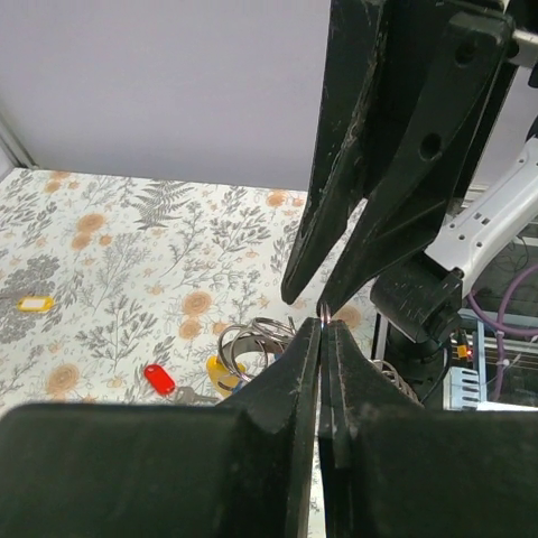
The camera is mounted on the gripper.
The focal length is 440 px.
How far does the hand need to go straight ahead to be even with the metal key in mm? 136
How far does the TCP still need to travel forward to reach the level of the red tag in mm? 151
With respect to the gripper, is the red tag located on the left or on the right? left
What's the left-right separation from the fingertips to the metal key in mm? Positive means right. -166
